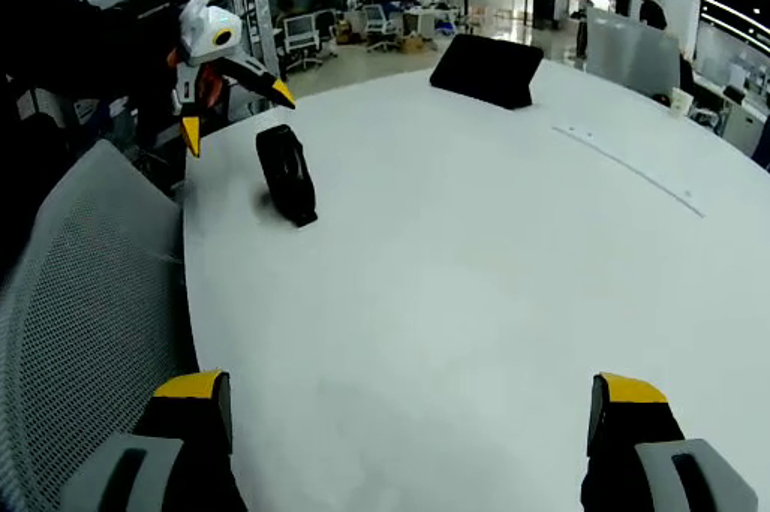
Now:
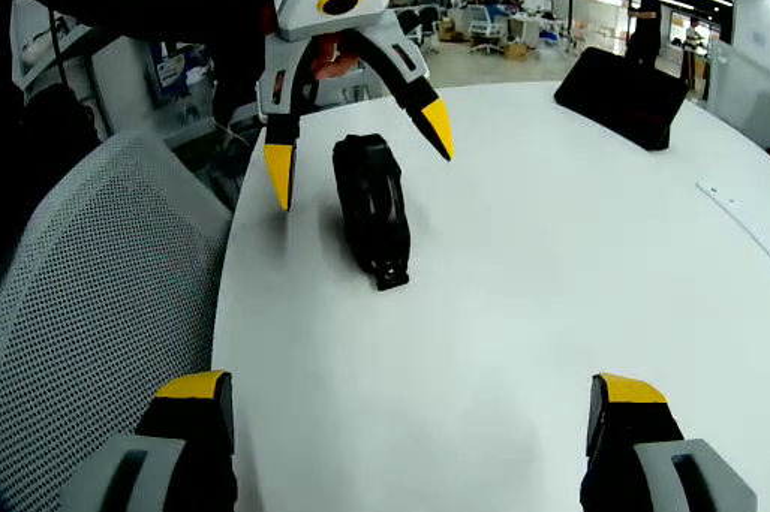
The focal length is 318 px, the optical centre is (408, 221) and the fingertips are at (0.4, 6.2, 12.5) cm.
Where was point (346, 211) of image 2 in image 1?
[270, 180]
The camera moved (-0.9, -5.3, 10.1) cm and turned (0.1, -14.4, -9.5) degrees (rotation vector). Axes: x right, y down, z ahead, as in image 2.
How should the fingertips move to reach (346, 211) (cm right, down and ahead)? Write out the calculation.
Same point in image 1: (270, 180)
Lens distortion: too large to triangulate
Depth by eye ≈ 23.3 cm
Right of the camera = (x - centre x) × depth / focal length = (346 - 408) × 23.3 / 318 = -4.5 cm
Down from the camera = (y - centre y) × depth / focal length = (211 - 221) × 23.3 / 318 = -0.7 cm
Offset = (right, down, depth) - fingertips = (-4.5, -0.7, 23.3) - (0.4, 6.2, 12.5) = (-4.9, -6.9, 10.8) cm
Between the fingers? no
